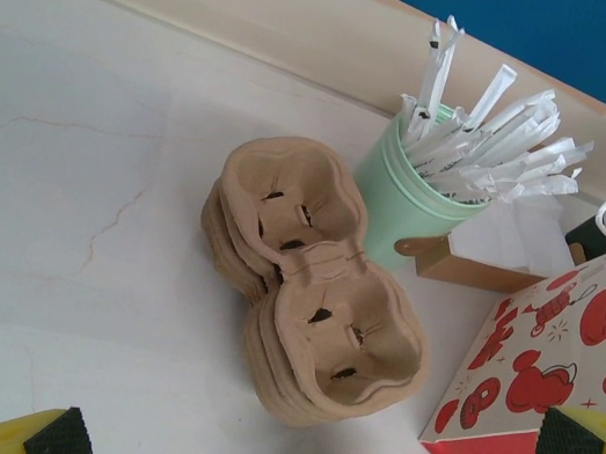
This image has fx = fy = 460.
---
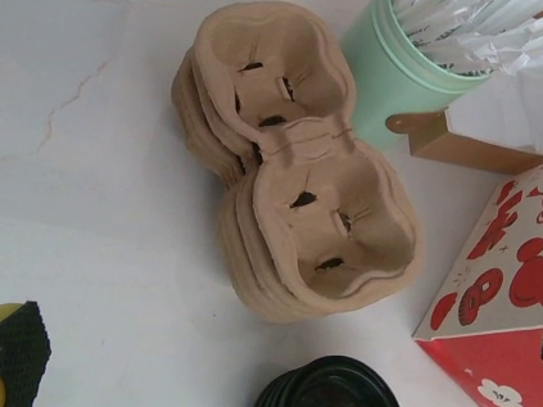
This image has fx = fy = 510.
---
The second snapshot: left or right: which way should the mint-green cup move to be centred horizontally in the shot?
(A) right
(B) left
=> (B)
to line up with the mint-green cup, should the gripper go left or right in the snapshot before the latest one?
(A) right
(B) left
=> (A)
